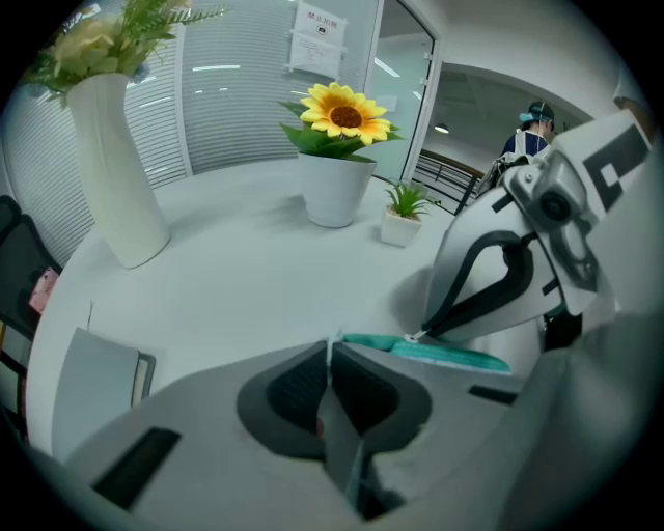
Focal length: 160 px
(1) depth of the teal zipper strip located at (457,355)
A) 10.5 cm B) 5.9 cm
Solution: A
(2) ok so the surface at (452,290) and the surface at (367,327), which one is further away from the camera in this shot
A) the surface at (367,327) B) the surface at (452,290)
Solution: A
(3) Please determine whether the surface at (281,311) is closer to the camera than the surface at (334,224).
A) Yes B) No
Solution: A
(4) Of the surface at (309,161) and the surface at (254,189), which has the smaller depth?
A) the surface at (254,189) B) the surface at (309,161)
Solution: B
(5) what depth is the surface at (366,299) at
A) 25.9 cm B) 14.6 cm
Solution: B
